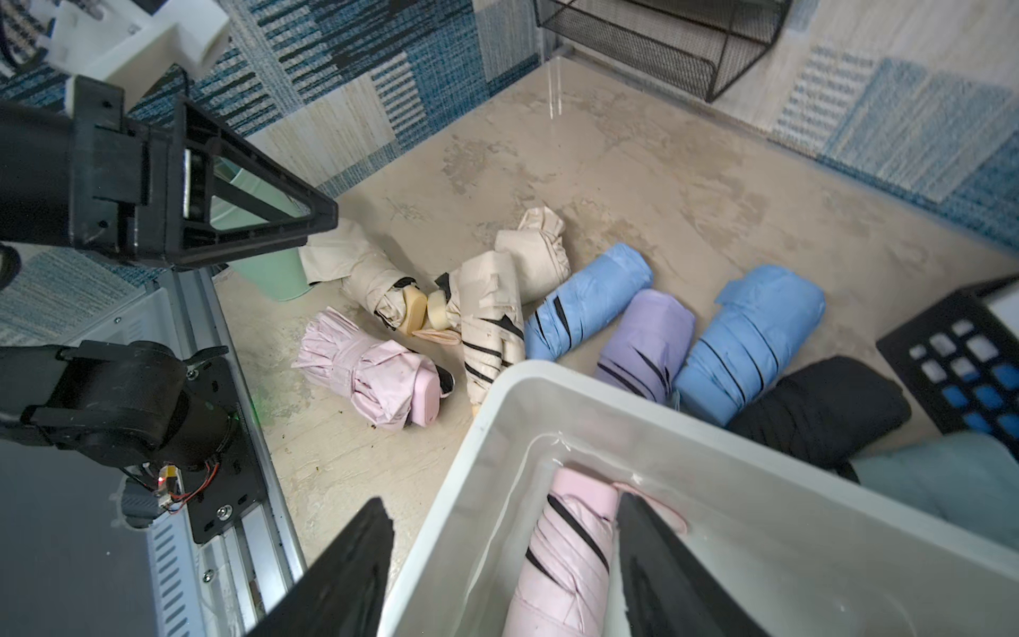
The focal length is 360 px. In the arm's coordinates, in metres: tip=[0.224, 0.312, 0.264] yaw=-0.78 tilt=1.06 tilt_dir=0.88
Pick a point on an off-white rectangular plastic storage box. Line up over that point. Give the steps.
Off-white rectangular plastic storage box: at (497, 407)
Spot straight below the gripper: (549, 554)
Offset right in the picture ≈ -0.022 m
Offset up in the picture ≈ 0.067 m
Picture right, in the arm's axes = (cos(yaw), sin(yaw)) = (cos(-0.78), sin(-0.78)) = (0.711, -0.703)
Picture up, in the arm's axes = (-sin(yaw), cos(yaw)) = (0.703, 0.711)
Move = offset right · picture right + offset up · picture up = -0.022 · (0.711, -0.703) + 0.067 · (0.703, 0.711) = (0.031, 0.063) m
Target = tip + move = (0.224, 0.312) + (0.031, 0.063) = (0.255, 0.375) m
Length of the move = √(0.031² + 0.063²) = 0.070 m
Lined up before the move (within 0.02 m)? 0.070 ≥ 0.02, so no
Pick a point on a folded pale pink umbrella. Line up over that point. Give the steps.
Folded pale pink umbrella: at (563, 551)
Spot straight below the gripper: (549, 554)
Offset right in the picture ≈ 0.010 m
Offset up in the picture ≈ 0.001 m
Picture right, in the arm's axes = (cos(yaw), sin(yaw)) = (cos(-0.78), sin(-0.78)) = (0.711, -0.703)
Picture up, in the arm's axes = (-sin(yaw), cos(yaw)) = (0.703, 0.711)
Move = offset right · picture right + offset up · picture up = 0.010 · (0.711, -0.703) + 0.001 · (0.703, 0.711) = (0.008, -0.006) m
Target = tip + move = (0.224, 0.312) + (0.008, -0.006) = (0.232, 0.306) m
Length of the move = √(0.008² + (-0.006)²) = 0.010 m
Lined up before the move (within 0.02 m)? 0.010 < 0.02, so yes
